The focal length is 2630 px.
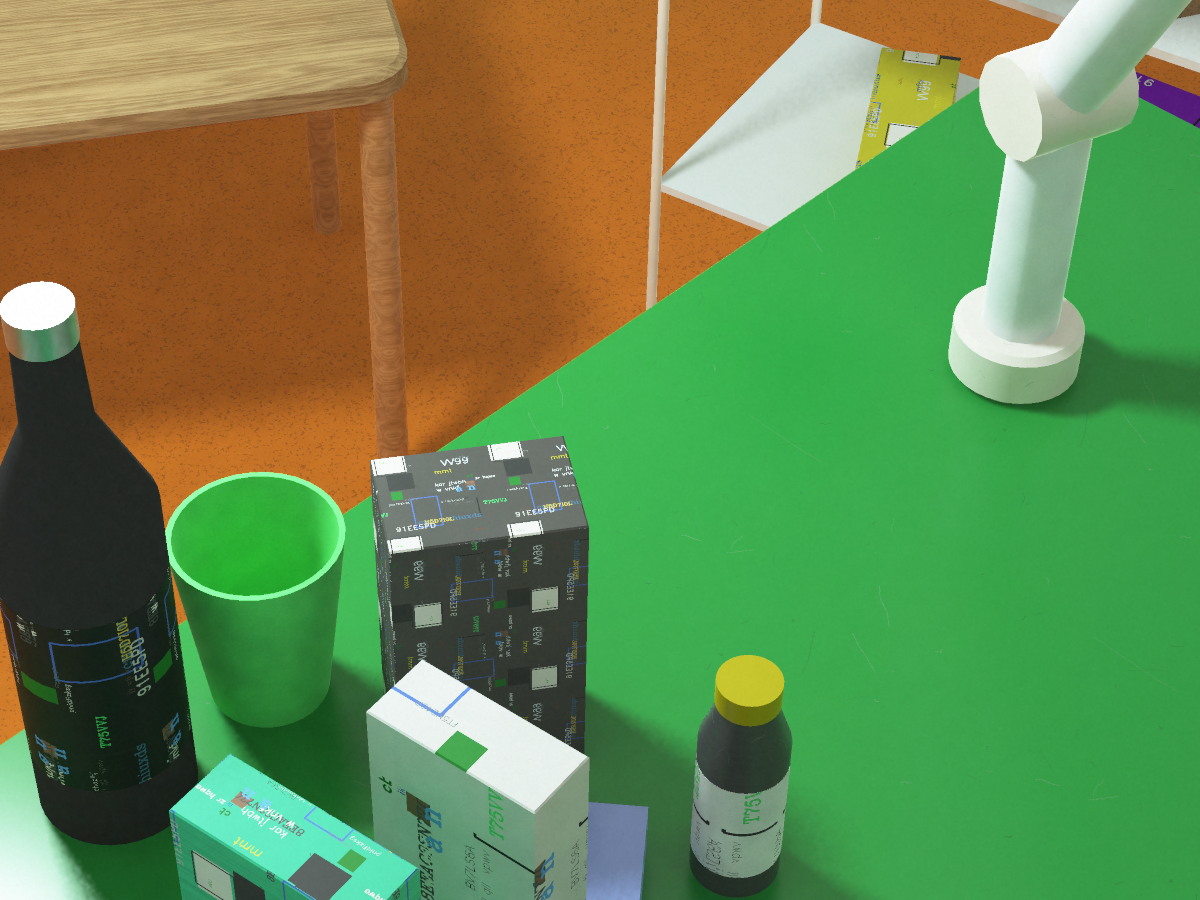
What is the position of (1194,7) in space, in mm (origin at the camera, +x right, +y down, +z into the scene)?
(424, -315, 1873)

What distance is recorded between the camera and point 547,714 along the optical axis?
1.242 meters

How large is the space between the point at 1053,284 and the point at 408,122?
1.407 m

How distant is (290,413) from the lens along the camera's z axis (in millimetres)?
2414

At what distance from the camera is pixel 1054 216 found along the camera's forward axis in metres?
1.392

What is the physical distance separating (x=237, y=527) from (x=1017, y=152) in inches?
17.47

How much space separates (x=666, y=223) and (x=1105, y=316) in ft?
3.716

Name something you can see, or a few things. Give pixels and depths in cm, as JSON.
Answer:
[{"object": "cup", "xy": [256, 555], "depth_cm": 129.5}, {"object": "box", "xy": [487, 575], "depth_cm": 116.8}]

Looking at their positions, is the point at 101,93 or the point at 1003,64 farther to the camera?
the point at 101,93

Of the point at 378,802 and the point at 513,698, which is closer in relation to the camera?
the point at 378,802

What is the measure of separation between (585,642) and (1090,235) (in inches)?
20.56

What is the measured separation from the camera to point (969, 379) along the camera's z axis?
1.468 m

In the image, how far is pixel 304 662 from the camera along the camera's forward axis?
4.131ft

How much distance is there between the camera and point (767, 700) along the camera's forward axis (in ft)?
3.737

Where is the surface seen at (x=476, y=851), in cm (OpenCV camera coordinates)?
(-5.2, 16.9, 110.6)

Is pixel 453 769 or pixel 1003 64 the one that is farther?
pixel 1003 64

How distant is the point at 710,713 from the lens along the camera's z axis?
3.819 ft

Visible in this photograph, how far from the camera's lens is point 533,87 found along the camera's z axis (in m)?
2.786
